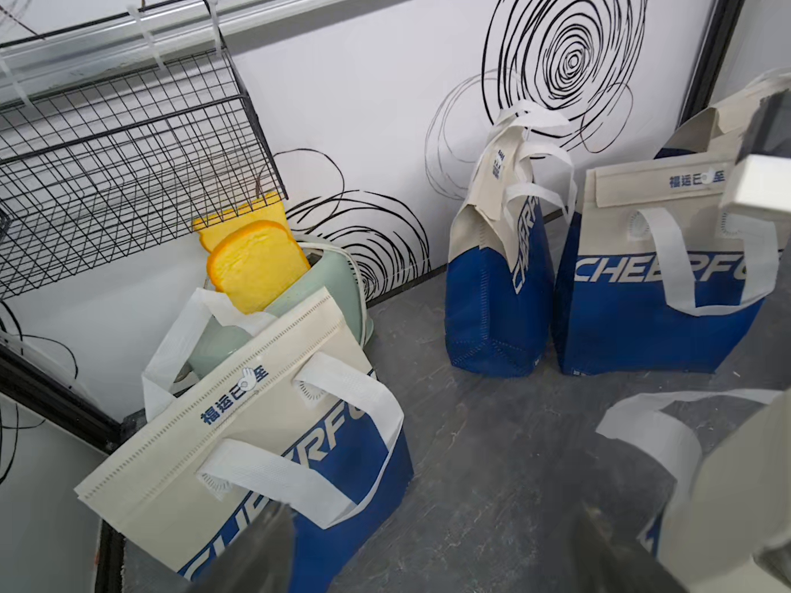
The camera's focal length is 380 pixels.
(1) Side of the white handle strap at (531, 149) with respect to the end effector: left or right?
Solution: right
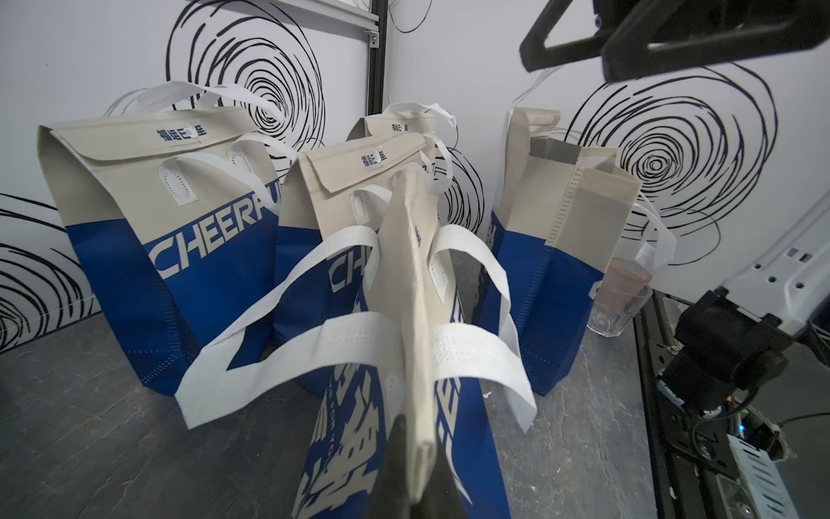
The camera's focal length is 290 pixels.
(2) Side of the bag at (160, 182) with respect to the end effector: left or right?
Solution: left
